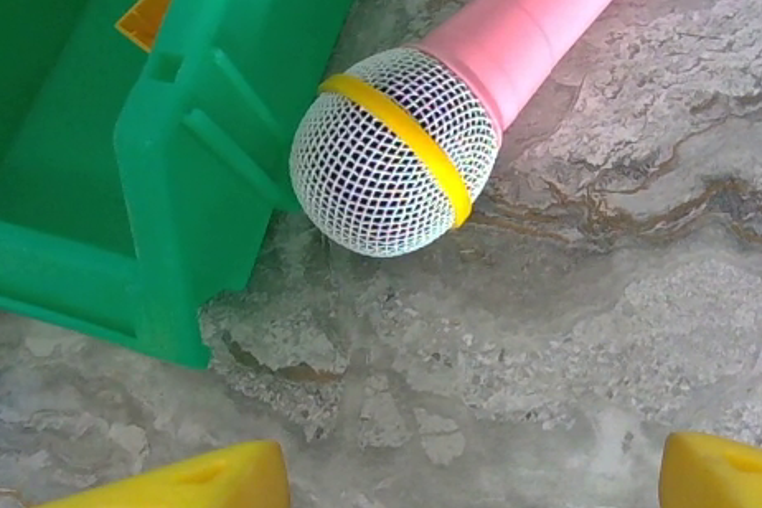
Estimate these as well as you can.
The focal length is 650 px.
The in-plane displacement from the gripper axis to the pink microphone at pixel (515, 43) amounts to 0.012 metres right and 0.042 metres up.
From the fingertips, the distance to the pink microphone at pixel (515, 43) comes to 0.118 metres.
